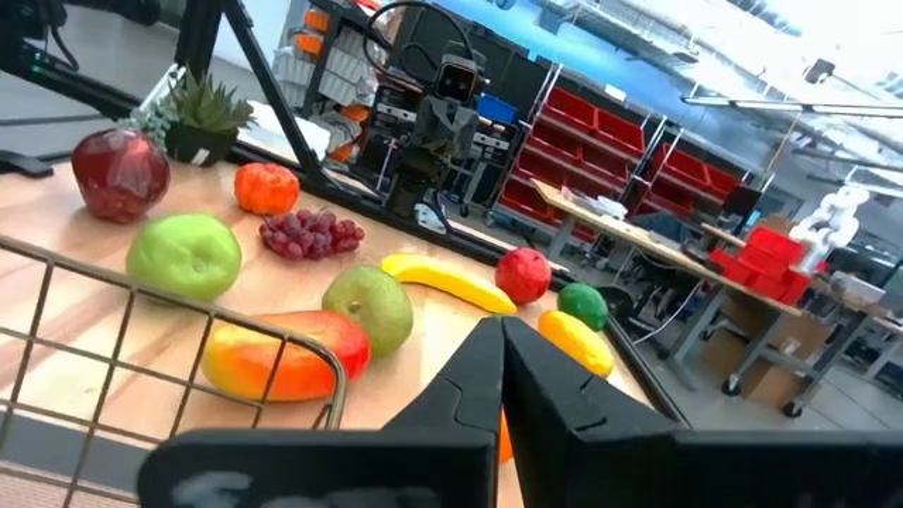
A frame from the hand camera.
1. Which direction, left or right, must x grow across the image so that the apple at column 120, row 167 gets a smaller x than the green pear at column 364, row 295?
right
2. If you cropped rows off the bottom of the photo one at a time, which of the apple at column 120, row 167 or the green pear at column 364, row 295 would disappear first?
the green pear
3. If a caption for this image read 'the green pear at column 364, row 295 is on the right, the apple at column 120, row 167 is on the left', would the caption contain an error?
no
4. With y measured downward from the top of the image, whose center has the lower y number, the apple at column 120, row 167 or the green pear at column 364, row 295?
the apple
